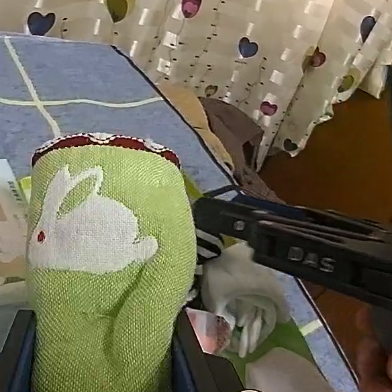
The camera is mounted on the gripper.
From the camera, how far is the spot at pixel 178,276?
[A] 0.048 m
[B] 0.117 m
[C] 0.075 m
[B]
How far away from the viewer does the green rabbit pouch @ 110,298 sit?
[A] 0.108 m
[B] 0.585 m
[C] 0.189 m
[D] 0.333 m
[A]
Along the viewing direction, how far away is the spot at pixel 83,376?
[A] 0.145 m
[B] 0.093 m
[B]
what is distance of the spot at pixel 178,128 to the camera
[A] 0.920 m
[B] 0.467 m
[B]
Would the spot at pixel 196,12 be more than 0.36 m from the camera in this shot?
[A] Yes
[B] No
[A]
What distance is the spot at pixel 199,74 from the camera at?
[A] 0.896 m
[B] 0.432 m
[A]
